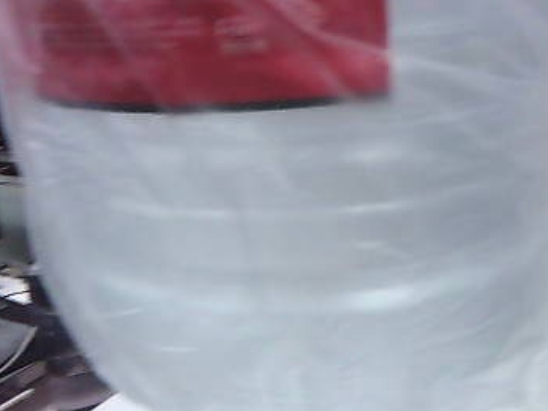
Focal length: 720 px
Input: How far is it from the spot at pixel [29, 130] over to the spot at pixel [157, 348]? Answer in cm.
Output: ~9.8 centimetres.
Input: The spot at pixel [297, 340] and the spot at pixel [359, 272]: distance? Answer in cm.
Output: ~3.8 centimetres.
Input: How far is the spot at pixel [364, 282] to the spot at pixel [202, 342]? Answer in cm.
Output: ~7.0 centimetres.
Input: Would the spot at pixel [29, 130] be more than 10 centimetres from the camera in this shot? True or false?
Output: True.
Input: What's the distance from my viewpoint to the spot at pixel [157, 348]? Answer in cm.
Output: ~29.6 centimetres.
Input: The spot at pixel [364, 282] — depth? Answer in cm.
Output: ~26.7 centimetres.
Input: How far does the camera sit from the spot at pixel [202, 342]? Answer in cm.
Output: ~28.6 centimetres.
